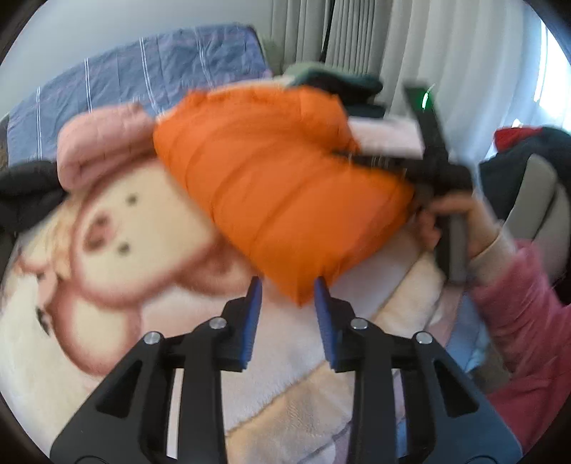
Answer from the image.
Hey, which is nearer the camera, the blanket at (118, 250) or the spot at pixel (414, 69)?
The blanket at (118, 250)

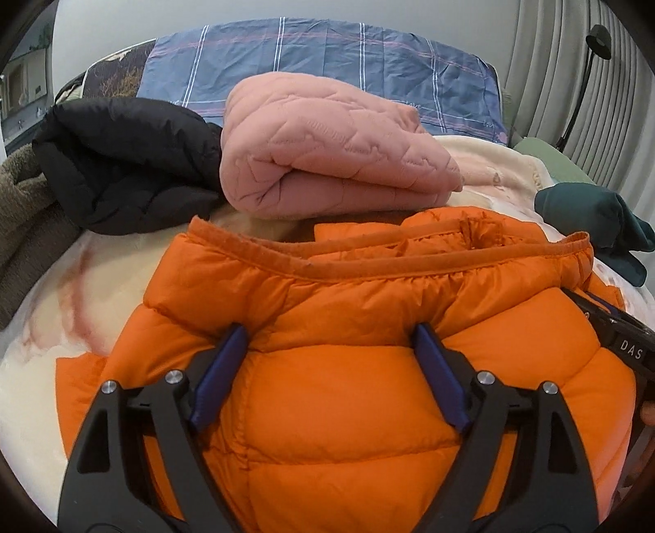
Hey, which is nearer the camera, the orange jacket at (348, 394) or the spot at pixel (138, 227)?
The orange jacket at (348, 394)

